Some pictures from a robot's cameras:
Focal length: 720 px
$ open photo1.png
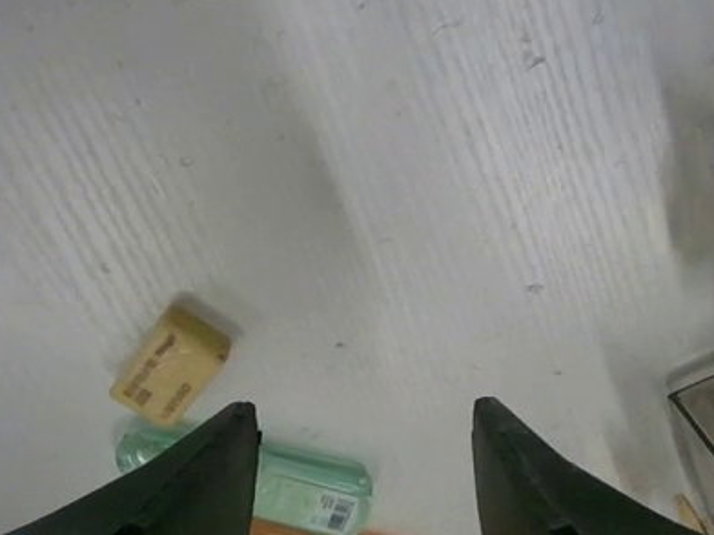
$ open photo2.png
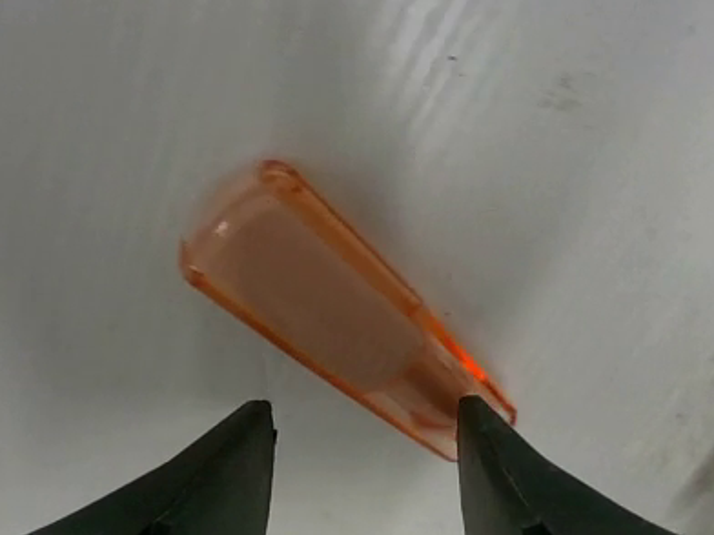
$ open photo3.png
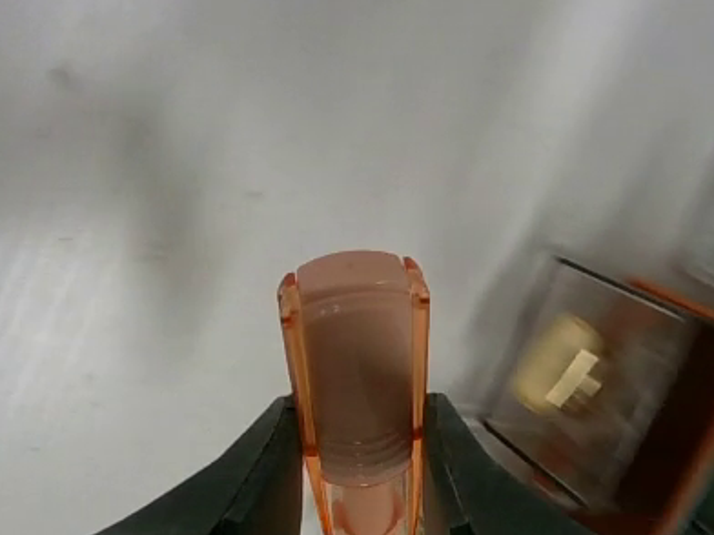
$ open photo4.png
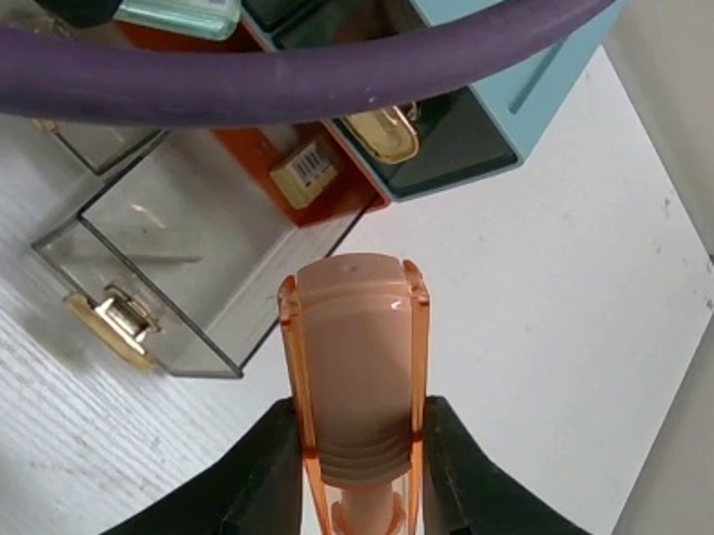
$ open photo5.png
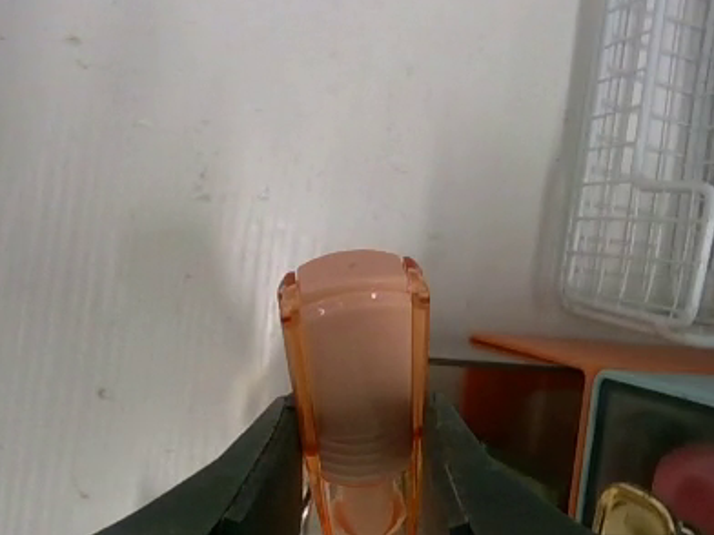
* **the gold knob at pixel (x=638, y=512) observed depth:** 15.3 cm
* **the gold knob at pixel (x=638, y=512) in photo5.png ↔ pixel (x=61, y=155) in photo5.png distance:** 18.4 cm
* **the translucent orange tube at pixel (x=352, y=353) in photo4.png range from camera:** 12.6 cm
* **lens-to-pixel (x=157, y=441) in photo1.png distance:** 23.2 cm
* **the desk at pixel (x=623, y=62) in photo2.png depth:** 13.4 cm
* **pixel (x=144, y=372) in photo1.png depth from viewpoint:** 21.6 cm
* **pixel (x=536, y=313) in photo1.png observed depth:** 22.8 cm
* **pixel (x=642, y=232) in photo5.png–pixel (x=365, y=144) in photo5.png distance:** 12.3 cm
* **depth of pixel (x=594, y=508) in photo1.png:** 8.5 cm
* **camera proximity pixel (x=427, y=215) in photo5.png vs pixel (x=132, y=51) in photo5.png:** pixel (x=132, y=51) in photo5.png
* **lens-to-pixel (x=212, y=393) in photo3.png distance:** 23.5 cm
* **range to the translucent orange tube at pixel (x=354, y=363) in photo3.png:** 12.6 cm
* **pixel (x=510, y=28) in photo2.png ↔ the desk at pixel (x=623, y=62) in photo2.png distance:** 2.3 cm
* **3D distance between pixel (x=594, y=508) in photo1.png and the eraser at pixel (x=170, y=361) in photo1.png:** 15.5 cm
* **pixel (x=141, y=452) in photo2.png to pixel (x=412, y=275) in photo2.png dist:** 7.1 cm
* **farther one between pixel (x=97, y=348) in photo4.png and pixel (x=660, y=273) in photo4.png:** pixel (x=660, y=273) in photo4.png
